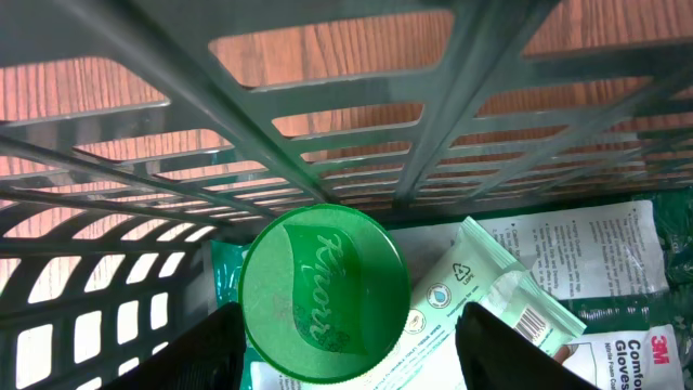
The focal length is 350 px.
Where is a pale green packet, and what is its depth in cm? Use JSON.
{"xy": [515, 299], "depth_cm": 19.1}
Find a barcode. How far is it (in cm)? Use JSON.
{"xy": [531, 326], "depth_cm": 18.8}
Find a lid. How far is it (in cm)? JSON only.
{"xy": [323, 288], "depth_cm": 13.4}
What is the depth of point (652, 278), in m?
0.197
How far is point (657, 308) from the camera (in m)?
0.196
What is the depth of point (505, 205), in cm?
20.1
